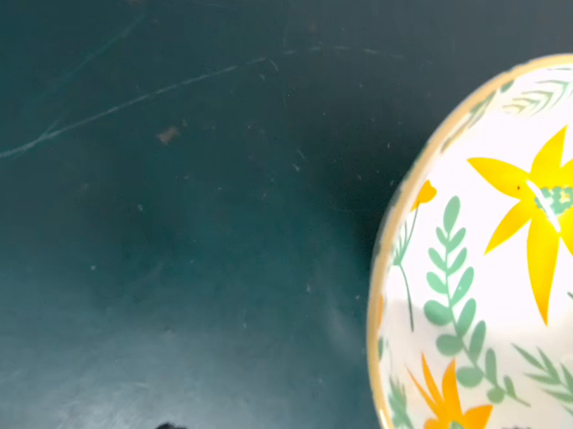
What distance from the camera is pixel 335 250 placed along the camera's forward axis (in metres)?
0.151

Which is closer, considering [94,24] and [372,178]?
[94,24]

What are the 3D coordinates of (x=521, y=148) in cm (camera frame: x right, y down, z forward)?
(7.5, -2.0, 13.1)

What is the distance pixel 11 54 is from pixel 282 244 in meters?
0.088

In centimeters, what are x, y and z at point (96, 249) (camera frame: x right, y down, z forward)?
(-5.3, 0.9, 13.4)

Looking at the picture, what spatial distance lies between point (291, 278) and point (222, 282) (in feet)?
0.073

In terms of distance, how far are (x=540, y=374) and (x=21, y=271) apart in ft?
0.539

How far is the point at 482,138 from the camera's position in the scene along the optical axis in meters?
0.128

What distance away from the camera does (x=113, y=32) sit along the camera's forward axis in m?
0.128

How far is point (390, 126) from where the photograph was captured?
15.0 centimetres

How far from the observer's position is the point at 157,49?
0.131 meters

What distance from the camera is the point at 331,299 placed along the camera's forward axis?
153 mm

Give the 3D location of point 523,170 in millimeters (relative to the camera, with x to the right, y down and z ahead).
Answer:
(79, -14, 135)

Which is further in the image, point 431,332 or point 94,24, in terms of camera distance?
point 431,332

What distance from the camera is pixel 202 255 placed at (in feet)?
0.462

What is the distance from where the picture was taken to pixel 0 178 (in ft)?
0.416

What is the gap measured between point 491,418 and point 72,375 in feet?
0.426

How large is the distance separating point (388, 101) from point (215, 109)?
58mm

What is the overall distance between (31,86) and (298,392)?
0.118 meters

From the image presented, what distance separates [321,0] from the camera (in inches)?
5.47

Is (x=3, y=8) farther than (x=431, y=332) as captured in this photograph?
No
